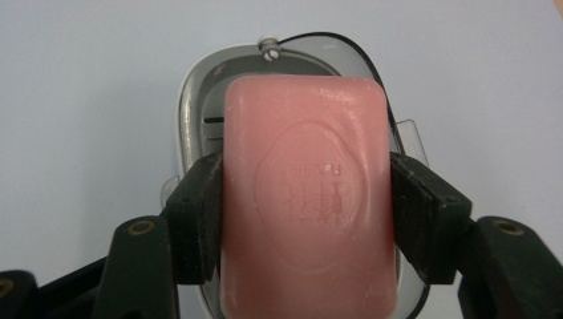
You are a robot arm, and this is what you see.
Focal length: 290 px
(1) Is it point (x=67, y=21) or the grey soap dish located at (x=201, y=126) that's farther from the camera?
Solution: point (x=67, y=21)
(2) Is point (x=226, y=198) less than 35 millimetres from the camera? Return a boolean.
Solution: false
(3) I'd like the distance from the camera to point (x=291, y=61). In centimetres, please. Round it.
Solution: 13 centimetres
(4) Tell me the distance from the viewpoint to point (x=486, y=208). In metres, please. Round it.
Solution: 0.17 metres
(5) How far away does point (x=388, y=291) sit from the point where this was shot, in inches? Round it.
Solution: 3 inches
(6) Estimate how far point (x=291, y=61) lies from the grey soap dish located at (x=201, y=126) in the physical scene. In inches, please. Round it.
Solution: 2 inches
